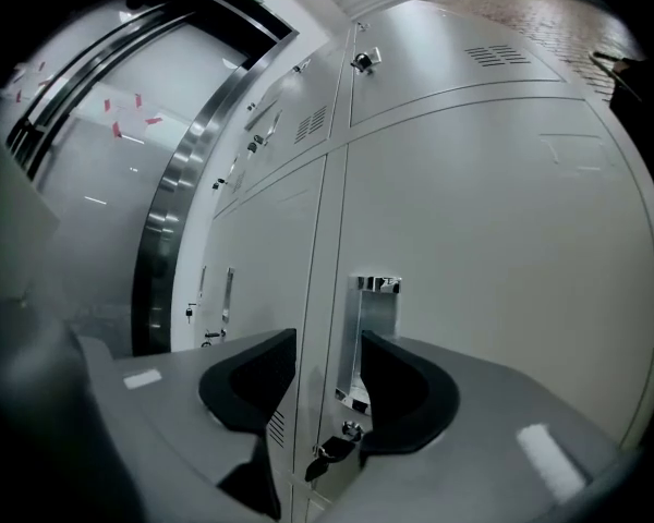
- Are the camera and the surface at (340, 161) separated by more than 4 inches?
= Yes.
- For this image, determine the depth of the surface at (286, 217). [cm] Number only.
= 22.1
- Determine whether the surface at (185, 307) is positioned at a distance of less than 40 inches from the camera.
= Yes.
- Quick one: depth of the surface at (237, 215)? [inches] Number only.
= 14.6
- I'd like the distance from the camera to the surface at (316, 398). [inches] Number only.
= 5.3
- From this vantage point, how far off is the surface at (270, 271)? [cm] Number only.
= 21.9
